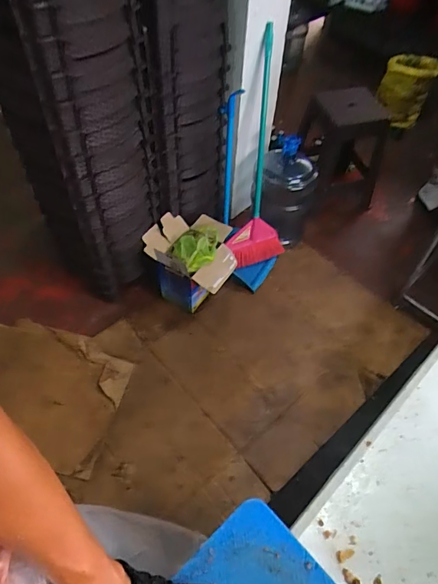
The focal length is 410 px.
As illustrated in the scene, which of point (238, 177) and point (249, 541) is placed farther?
point (238, 177)

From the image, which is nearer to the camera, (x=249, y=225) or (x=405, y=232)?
(x=249, y=225)

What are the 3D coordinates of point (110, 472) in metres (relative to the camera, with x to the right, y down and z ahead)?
(-0.333, 0.556, 1.269)

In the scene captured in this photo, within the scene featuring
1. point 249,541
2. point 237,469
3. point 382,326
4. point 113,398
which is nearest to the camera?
point 249,541

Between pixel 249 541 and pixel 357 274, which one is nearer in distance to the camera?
pixel 249 541

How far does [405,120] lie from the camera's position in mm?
2211

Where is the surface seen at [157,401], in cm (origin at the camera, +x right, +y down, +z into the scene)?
(-21.2, 37.6, 142.0)

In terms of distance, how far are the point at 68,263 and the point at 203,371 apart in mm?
741

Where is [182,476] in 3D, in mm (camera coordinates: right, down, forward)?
(-114, 570, 1273)

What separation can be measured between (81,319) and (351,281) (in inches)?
43.81

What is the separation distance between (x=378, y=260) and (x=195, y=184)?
889mm

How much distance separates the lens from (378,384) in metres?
1.445

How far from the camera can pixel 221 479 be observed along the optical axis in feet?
4.157

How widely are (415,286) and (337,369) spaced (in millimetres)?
718

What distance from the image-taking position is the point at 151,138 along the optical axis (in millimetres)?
1359

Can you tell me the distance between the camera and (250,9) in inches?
49.20

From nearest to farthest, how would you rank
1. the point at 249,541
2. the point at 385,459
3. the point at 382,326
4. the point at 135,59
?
1. the point at 249,541
2. the point at 385,459
3. the point at 135,59
4. the point at 382,326

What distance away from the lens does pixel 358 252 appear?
6.090ft

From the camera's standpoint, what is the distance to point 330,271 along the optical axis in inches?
68.42

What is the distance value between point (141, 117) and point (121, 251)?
20.12 inches

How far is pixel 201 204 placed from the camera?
1.692 metres

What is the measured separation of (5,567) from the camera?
0.398 m

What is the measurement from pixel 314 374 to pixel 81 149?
1.049 meters
